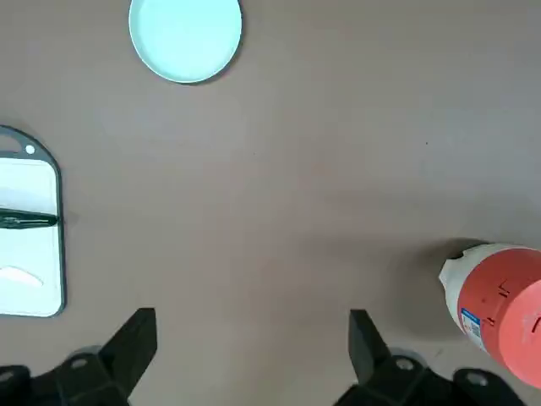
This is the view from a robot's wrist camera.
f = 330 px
range the point at (17,126) to the point at (1,146) (centimeters):
4.9
distance the point at (112,26) to the point at (428,195) (centimeters):
62.8
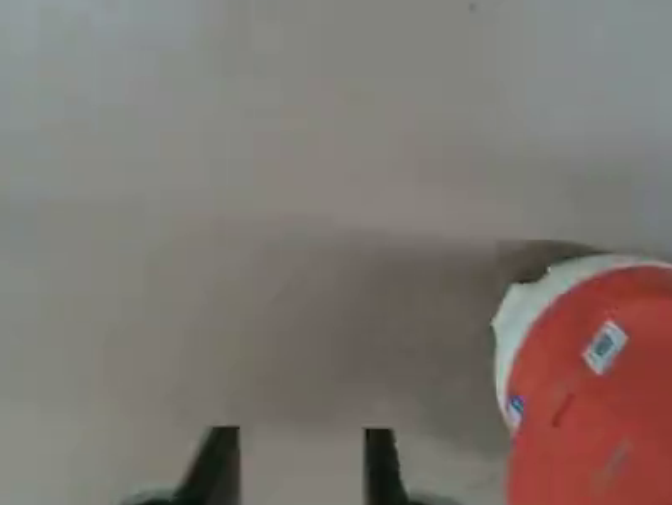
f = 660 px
range the point at (95,316) to the point at (606,120) (centimeters):
43.5
distance the point at (520,26) to the point at (184,95) (centimeters):
25.4
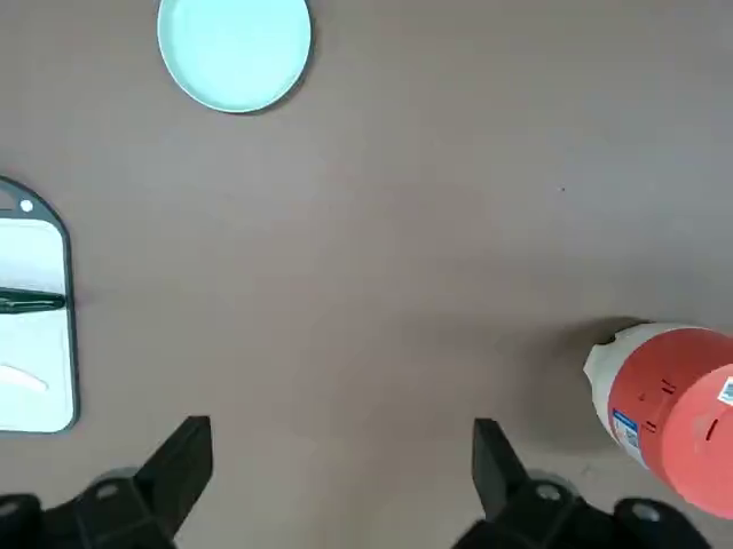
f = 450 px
range the point at (266,169) to the point at (368,79) (centimeters):
17.3
distance the point at (583,446) to the point at (102,411) (centimeters):
69.3
